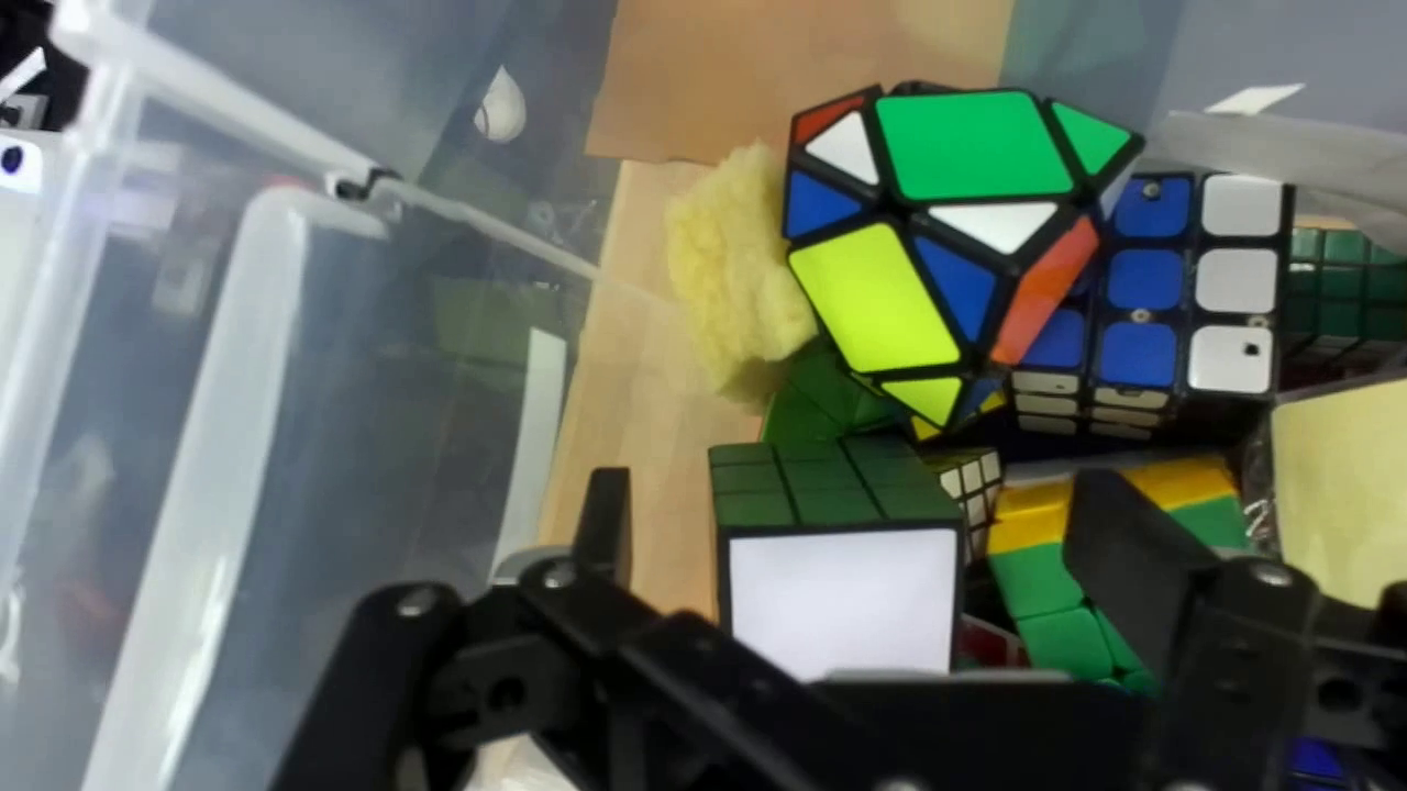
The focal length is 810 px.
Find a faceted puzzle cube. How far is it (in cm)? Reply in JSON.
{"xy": [954, 185], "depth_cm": 16.3}
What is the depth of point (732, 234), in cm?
20.1
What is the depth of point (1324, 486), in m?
0.16
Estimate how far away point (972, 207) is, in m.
0.16
